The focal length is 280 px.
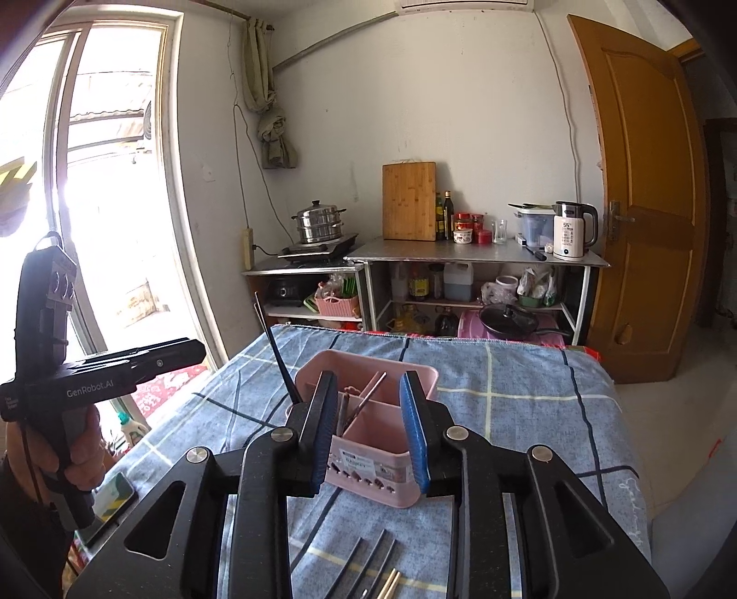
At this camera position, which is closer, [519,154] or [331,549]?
[331,549]

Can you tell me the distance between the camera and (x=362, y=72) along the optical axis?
4.150ft

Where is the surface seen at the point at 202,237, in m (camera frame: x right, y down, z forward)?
(-0.832, -0.363, 1.237)

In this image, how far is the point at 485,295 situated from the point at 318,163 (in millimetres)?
1276

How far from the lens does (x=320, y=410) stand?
92 mm

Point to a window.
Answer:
[106,184]

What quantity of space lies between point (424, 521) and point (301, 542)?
0.14 meters

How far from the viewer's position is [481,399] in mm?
408

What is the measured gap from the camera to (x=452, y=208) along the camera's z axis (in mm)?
1421

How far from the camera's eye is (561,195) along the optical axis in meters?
1.18

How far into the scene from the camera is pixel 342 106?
4.601ft

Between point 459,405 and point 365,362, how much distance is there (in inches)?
7.36

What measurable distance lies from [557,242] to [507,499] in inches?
42.72

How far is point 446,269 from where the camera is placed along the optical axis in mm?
1480

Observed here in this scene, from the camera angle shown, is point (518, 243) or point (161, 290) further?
point (161, 290)

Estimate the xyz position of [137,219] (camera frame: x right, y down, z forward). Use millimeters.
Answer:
(-2687, -1060, 2393)

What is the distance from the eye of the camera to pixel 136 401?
142.6 cm

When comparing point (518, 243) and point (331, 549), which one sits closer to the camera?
point (331, 549)
